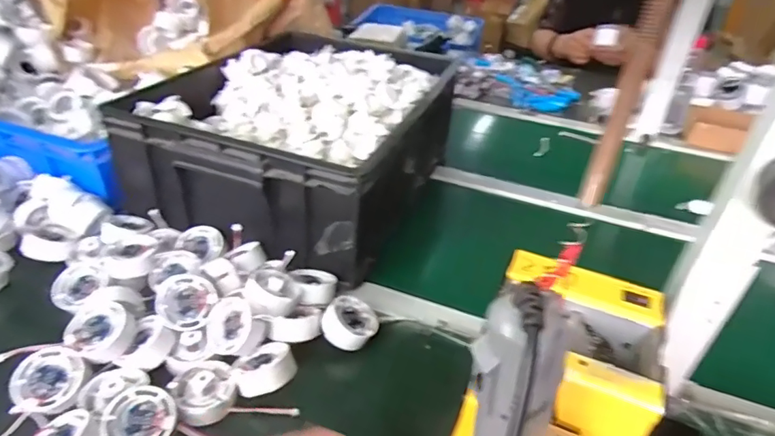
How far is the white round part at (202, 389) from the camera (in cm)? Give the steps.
Opposite edges: (176, 404), (235, 382)
Real size ≈ 6.0 cm
Size in the image = √((235 - 176)² + (404 - 382)²) = 63 px
Focal length ≈ 500 px
Distance from the camera = focal length × real size / size in the image = 500 × 6.0 / 63 = 47.6 cm
